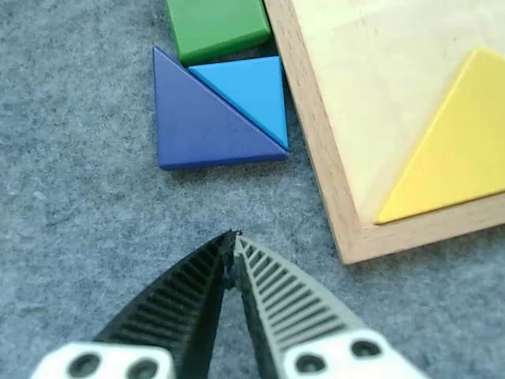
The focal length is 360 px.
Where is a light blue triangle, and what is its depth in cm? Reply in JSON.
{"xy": [248, 86], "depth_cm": 12.6}
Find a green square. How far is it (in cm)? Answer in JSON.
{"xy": [218, 24], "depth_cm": 13.0}
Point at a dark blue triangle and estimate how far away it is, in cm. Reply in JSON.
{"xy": [197, 130], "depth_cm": 12.7}
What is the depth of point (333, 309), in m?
0.086
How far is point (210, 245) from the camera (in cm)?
11.9
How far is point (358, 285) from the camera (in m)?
0.127
